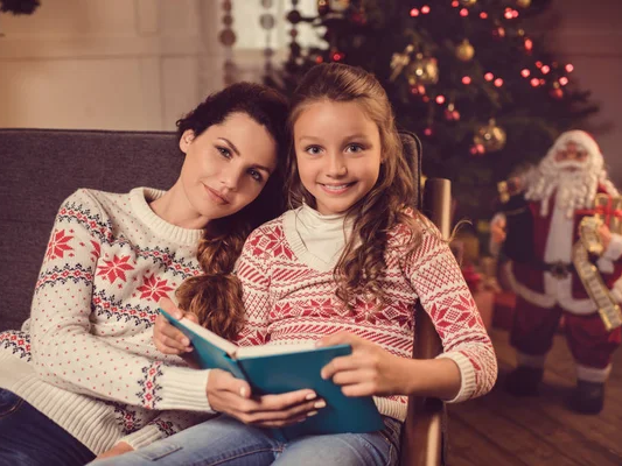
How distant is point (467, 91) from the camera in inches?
108

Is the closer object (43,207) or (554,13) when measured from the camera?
(43,207)

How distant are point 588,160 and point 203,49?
194 centimetres

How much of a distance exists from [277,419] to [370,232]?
1.41 feet

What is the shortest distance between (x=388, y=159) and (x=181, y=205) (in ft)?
1.43

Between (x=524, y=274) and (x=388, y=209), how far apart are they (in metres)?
1.48

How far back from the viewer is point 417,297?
4.28 feet

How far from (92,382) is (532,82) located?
2.33 metres

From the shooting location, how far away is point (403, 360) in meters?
1.03

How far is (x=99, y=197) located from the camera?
1.41 metres

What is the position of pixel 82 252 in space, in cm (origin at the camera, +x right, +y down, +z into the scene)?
(-44, 4, 130)

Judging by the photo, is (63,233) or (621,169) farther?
(621,169)

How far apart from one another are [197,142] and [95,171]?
34cm

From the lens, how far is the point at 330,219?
4.44 feet

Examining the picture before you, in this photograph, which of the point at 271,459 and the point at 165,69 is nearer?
the point at 271,459

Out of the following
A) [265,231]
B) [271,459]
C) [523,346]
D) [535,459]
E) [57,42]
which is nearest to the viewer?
[271,459]

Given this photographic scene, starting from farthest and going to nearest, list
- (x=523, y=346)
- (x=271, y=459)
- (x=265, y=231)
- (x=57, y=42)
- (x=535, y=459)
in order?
(x=57, y=42) → (x=523, y=346) → (x=535, y=459) → (x=265, y=231) → (x=271, y=459)

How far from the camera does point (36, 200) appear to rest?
5.28 ft

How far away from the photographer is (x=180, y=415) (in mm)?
1286

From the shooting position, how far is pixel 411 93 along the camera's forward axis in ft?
9.02

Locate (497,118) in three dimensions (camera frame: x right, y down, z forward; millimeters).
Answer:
(795, -489, 2907)

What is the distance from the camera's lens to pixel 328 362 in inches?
36.5

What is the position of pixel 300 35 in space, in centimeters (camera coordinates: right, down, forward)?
(-6, -104, 359)
